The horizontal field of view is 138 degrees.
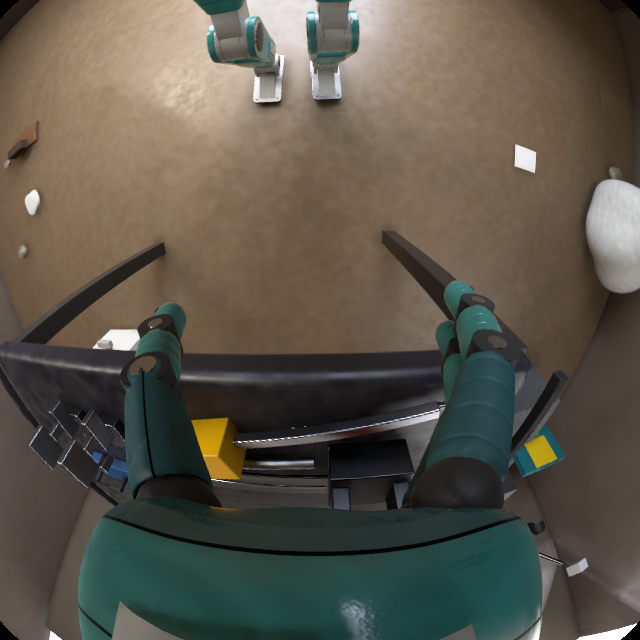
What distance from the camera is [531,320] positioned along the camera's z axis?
45.02 inches

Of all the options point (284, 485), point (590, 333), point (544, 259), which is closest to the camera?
point (284, 485)

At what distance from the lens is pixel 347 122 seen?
28.97 inches

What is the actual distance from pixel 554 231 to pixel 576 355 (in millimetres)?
1113

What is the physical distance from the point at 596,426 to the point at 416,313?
1814 millimetres

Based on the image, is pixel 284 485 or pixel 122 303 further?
pixel 122 303

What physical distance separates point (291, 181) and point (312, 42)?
1.805 ft

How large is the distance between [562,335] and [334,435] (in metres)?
1.826

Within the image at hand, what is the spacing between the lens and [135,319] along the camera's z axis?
1.117 metres

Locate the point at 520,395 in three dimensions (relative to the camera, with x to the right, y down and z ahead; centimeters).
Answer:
(111.5, 42.0, 113.7)

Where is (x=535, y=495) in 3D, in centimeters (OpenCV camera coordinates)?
(205.7, 167.5, 152.5)

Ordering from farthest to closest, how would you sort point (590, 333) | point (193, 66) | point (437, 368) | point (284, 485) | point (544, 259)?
point (590, 333)
point (544, 259)
point (193, 66)
point (284, 485)
point (437, 368)

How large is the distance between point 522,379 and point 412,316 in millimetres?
895

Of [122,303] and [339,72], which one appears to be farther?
[122,303]

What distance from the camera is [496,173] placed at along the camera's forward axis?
2.602ft

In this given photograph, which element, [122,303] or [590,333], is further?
[590,333]

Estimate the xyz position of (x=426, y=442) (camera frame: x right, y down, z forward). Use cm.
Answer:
(13.7, 15.8, 29.8)

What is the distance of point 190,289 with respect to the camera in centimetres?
104.7

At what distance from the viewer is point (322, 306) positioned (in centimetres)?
109.7

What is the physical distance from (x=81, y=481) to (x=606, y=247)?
177.9cm

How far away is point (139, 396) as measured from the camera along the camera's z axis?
0.206ft

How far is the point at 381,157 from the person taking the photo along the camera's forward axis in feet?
2.622

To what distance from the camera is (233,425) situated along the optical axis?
269 mm
